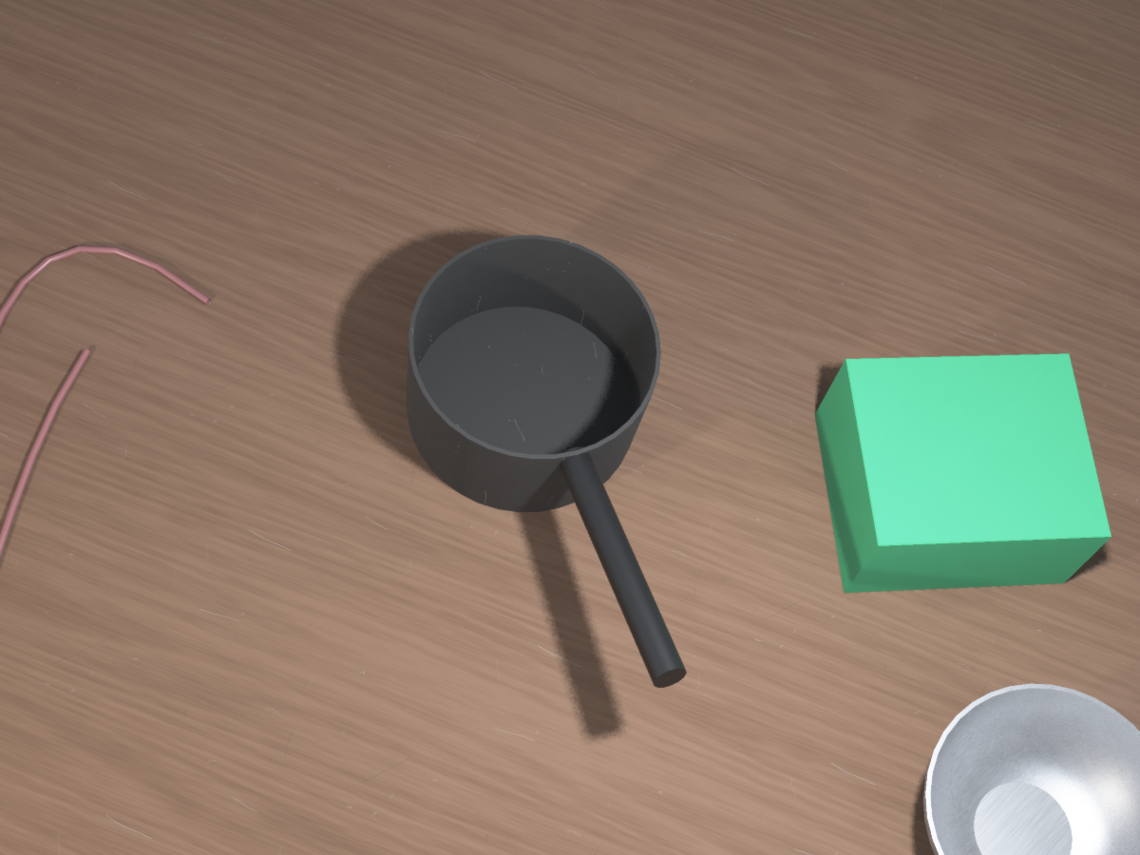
Estimate the real-world distance between the pot seen at (541,388) and the box seen at (959,472). Use feet. A rough figure will do.

approximately 1 foot

How far away does the pot seen at (541,388) sit from the point where this was shot? Use feet. A rough figure will do.

approximately 4 feet

Across, is the box seen at (959,472) bigger than 0.4 feet?

yes

